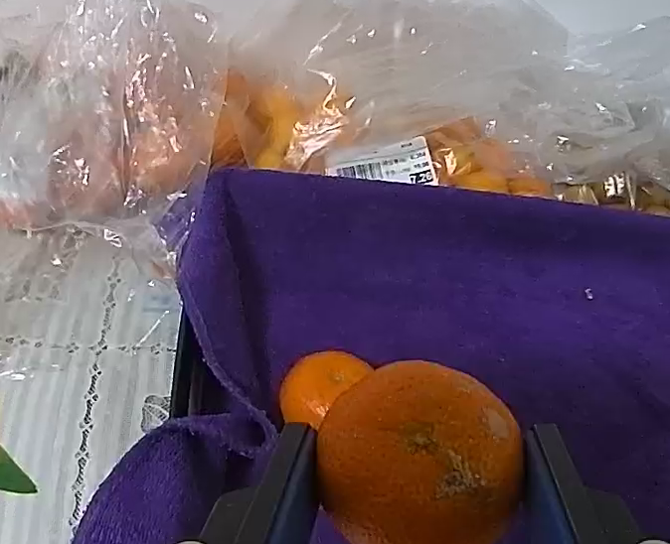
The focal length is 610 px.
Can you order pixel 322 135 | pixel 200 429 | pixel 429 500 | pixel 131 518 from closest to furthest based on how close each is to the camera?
1. pixel 429 500
2. pixel 131 518
3. pixel 200 429
4. pixel 322 135

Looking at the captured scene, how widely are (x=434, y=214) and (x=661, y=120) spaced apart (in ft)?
0.548

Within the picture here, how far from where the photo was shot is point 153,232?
10.47 inches

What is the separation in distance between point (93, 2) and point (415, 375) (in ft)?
0.871

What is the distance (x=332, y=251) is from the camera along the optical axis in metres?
0.299

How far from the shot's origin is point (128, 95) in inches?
11.31

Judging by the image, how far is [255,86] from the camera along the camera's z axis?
1.027 ft

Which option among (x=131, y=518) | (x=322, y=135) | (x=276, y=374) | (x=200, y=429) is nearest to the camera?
(x=131, y=518)

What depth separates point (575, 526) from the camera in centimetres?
7.6

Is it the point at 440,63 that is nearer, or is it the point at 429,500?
the point at 429,500

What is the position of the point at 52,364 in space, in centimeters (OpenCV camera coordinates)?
(-12.4, 3.9, 24.4)

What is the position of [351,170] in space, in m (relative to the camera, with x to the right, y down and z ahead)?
(0.008, -0.054, 0.322)

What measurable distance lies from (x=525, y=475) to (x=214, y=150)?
9.39 inches

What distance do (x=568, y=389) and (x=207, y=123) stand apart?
0.217 metres

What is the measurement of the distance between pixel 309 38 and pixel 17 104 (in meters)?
0.158

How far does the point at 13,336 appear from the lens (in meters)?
0.250

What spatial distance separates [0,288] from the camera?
26.6cm

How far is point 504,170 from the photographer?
1.109ft

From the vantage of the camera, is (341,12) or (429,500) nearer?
(429,500)

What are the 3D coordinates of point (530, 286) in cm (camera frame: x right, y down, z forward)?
(10.2, 0.7, 31.0)

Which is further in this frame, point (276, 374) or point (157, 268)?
point (157, 268)

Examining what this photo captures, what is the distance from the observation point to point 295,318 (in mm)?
276

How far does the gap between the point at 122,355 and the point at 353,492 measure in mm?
178
